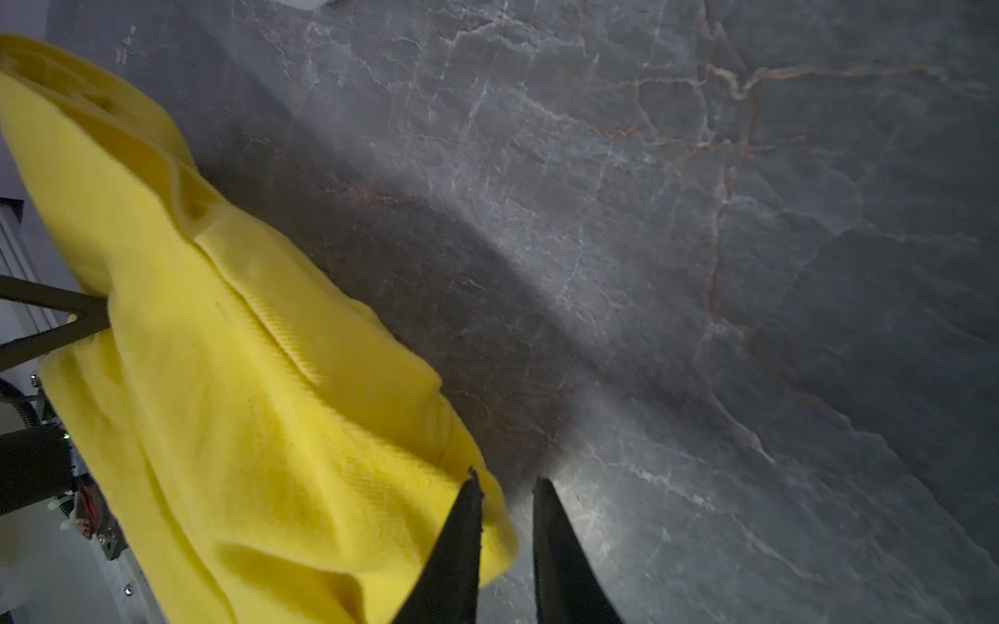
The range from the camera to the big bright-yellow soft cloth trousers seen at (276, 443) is 131 millimeters.
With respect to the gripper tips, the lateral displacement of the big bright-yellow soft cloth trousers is 85 millimeters left.
